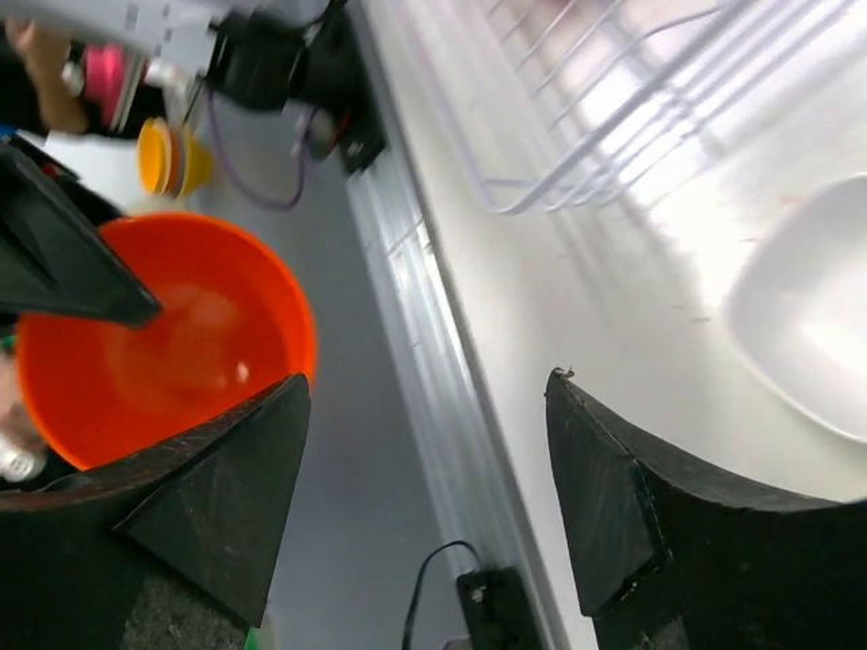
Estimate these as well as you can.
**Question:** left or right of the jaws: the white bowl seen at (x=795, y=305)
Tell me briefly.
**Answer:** Should be right.

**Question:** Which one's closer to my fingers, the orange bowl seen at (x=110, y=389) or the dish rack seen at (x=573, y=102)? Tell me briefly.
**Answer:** the orange bowl

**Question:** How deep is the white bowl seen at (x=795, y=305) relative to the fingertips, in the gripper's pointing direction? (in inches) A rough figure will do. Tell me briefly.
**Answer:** Estimated 4 inches.

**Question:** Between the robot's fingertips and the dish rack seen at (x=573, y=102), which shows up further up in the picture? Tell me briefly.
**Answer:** In the picture, the dish rack seen at (x=573, y=102) appears further up.

